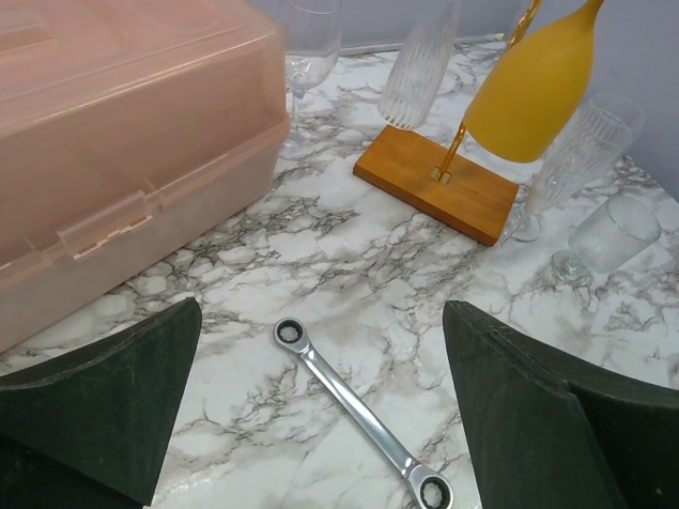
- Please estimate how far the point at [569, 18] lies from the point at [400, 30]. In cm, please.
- around 54.8 centimetres
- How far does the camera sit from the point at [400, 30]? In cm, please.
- around 79.4 centimetres
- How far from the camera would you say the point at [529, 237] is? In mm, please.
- around 578 millimetres
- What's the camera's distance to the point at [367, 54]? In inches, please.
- around 29.9 inches
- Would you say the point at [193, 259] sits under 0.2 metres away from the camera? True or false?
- false
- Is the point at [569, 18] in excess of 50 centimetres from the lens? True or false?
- false
